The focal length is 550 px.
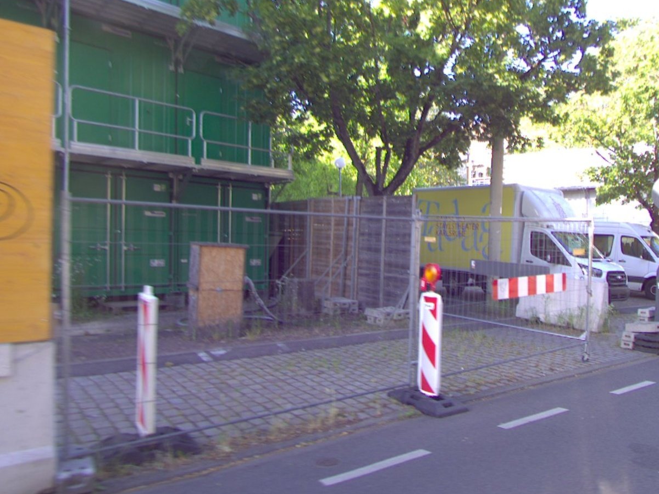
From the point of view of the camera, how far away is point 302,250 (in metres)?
14.3

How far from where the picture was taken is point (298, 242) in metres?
14.5

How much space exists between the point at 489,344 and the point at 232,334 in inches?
167

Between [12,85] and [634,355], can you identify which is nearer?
[12,85]

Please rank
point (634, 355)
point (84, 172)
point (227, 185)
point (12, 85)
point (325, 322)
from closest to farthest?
point (12, 85) → point (634, 355) → point (325, 322) → point (84, 172) → point (227, 185)

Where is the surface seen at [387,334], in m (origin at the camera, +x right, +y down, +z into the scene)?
(1.01, 1.47, 9.41)

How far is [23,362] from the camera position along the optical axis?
703 centimetres

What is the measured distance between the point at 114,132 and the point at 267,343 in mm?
5926

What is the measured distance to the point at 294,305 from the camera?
11466 millimetres

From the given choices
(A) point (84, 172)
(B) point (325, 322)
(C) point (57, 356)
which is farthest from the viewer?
(A) point (84, 172)

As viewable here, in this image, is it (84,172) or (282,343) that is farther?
(84,172)

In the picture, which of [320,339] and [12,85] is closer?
[12,85]

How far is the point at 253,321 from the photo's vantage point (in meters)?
10.2

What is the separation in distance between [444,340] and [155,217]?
6854 mm

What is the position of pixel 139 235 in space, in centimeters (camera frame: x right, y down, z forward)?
(-401, -23, 1207)

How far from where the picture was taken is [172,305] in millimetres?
11745

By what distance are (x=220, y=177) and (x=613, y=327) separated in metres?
9.32

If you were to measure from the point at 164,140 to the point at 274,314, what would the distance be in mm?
4431

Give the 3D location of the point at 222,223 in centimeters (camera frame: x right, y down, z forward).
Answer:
(-250, -52, 1326)

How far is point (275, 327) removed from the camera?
980cm

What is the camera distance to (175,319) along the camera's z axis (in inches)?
411

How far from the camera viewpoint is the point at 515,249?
1480cm

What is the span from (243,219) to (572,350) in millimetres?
8207
